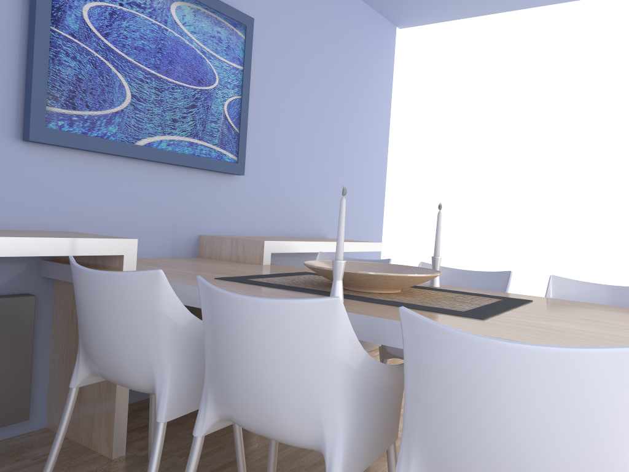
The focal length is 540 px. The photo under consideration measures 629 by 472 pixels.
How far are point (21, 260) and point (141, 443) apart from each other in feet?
2.91

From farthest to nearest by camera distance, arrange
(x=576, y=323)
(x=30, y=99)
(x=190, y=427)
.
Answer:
1. (x=190, y=427)
2. (x=30, y=99)
3. (x=576, y=323)

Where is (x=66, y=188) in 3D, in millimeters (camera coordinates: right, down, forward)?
(-1061, -201, 2332)

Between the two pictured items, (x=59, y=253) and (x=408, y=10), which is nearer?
(x=59, y=253)

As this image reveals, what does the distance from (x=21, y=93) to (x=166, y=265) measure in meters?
0.89

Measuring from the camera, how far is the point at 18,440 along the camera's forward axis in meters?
2.18

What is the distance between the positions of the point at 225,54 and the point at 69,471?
2128 mm

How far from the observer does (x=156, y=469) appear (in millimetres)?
1500

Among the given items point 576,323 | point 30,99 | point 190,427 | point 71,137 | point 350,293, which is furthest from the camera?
point 190,427

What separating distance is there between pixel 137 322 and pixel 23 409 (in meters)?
1.02

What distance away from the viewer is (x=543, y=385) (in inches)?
35.0

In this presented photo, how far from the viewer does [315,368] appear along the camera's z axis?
1197 millimetres

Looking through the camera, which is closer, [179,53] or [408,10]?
[179,53]

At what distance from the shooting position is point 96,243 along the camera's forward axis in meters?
1.95

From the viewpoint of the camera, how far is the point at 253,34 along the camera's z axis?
3.24 meters

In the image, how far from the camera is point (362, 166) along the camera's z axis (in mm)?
4413

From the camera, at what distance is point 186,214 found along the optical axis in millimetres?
2899

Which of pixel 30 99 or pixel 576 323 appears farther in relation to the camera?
pixel 30 99

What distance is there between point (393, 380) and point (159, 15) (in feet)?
6.81

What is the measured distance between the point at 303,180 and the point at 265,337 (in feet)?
8.54

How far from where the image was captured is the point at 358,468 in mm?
1263

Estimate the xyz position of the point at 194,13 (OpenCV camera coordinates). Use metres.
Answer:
(-0.61, -1.13, 2.76)

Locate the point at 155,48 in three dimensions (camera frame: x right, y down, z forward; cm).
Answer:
(-75, -89, 258)
